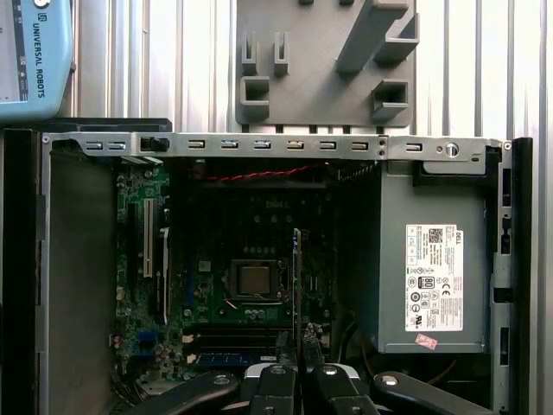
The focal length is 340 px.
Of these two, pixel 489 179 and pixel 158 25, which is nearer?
pixel 489 179

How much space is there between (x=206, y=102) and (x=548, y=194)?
42.1cm

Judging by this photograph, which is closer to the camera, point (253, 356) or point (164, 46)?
point (253, 356)

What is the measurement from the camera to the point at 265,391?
9.9 centimetres

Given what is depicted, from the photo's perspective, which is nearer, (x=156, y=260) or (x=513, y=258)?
(x=513, y=258)

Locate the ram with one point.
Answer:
(295,276)

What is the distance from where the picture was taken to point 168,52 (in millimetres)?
398

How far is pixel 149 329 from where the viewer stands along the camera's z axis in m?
0.382

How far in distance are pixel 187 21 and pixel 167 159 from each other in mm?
238

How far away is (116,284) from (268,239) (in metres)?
0.179

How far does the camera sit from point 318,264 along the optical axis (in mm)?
388

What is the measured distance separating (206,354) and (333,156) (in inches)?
10.45

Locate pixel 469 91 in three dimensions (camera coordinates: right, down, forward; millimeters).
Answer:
(232, -144, 404)

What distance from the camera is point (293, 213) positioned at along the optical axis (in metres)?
0.386

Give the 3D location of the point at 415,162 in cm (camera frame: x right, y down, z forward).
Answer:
(9.9, -3.5, 24.2)

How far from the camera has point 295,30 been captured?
0.395 meters

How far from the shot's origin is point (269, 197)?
386 millimetres

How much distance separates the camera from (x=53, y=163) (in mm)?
239
